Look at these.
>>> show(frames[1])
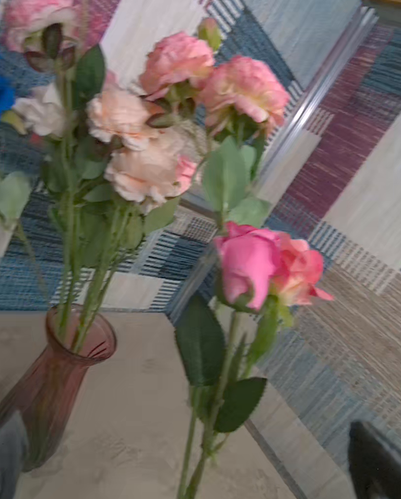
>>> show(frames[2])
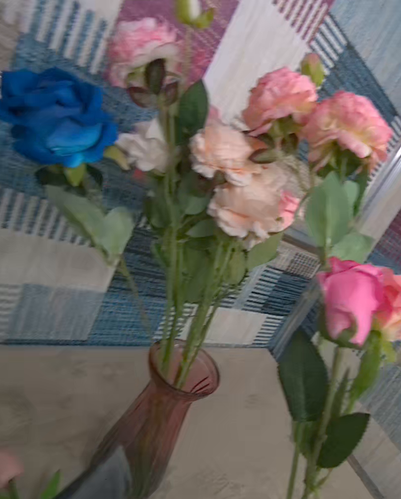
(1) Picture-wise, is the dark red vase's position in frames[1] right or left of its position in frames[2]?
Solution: Left
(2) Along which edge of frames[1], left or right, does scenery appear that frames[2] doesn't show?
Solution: Right
